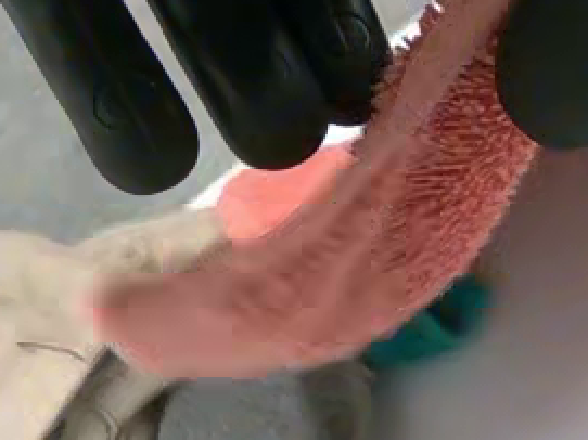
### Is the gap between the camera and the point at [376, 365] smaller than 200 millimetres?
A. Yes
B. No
B

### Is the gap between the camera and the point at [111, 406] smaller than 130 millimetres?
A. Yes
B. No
B

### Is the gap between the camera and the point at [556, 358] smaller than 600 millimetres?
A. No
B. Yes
B

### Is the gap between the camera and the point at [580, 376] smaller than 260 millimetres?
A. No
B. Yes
A

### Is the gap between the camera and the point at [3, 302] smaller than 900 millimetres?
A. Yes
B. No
A

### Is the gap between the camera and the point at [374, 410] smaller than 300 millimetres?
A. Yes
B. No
B

